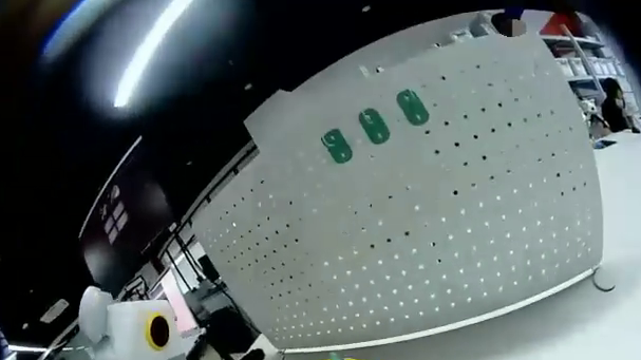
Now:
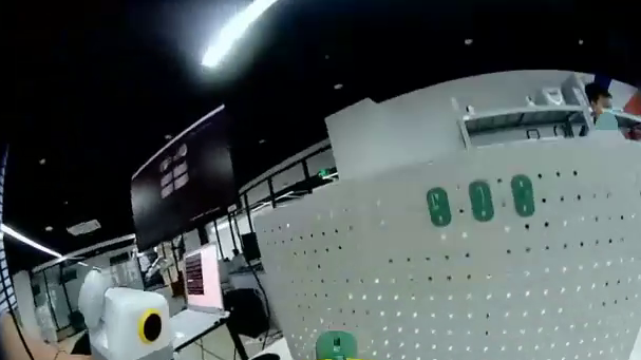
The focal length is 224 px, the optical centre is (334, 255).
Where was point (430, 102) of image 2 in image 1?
[341, 75]
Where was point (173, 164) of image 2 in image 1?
[111, 208]
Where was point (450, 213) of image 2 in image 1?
[349, 147]
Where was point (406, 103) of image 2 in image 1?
[317, 83]
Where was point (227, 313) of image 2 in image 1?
[203, 329]
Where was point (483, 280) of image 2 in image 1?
[404, 195]
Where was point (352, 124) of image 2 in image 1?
[271, 119]
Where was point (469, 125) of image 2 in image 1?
hidden
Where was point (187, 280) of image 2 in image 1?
hidden
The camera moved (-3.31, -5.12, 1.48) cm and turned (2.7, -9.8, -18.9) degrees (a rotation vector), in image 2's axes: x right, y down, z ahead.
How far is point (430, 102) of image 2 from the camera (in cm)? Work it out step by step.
In image 1: (341, 75)
Lens distortion: too large to triangulate
Depth ~ 208.2 cm
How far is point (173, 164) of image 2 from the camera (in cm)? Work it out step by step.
In image 1: (111, 208)
Lens distortion: too large to triangulate
Depth ~ 57.9 cm
